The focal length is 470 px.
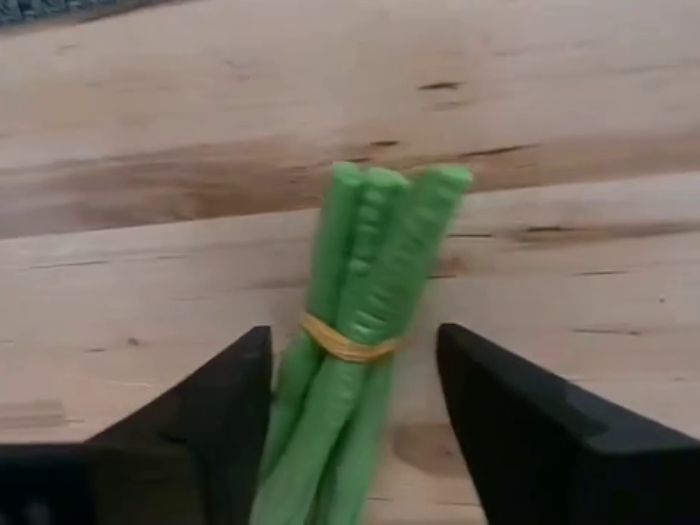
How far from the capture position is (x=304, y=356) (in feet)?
0.329

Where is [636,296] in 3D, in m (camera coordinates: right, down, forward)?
(0.060, 0.007, 0.104)

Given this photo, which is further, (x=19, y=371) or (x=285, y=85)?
(x=19, y=371)

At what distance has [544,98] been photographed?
92mm

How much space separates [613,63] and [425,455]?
0.098 m

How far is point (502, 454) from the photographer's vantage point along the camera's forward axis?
0.079 metres

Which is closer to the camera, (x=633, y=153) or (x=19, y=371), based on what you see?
(x=633, y=153)

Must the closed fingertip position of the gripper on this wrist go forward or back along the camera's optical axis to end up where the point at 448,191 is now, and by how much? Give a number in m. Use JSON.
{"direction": "back", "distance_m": 0.023}

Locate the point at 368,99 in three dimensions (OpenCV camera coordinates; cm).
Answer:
(0.3, -3.2, 9.5)

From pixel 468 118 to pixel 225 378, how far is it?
2.63 inches

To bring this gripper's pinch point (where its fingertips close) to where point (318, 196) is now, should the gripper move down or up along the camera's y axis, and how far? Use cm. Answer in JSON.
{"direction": "up", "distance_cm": 3.3}

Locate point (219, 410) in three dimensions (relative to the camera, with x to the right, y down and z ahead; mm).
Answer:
(-18, 21, 65)

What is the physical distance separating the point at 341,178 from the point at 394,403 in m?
0.059

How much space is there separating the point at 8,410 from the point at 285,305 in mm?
97

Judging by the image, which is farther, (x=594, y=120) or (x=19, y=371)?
(x=19, y=371)

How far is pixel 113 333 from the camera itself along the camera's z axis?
0.397 ft

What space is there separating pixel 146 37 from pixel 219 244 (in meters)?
0.046

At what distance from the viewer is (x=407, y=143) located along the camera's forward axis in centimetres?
9.7

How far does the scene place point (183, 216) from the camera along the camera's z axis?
4.22 inches

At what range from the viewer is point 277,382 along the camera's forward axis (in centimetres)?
10.6

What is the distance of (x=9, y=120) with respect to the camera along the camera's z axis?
0.338ft

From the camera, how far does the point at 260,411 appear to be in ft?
0.284

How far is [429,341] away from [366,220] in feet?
0.122

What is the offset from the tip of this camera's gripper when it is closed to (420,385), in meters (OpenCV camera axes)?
(0.014, 0.011, 0.007)

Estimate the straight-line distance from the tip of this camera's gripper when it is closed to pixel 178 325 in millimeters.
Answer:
48
